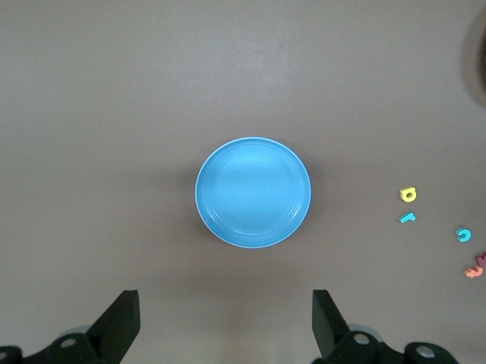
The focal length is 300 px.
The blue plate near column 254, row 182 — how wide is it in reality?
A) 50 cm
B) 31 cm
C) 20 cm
C

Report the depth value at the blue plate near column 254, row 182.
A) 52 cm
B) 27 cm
A

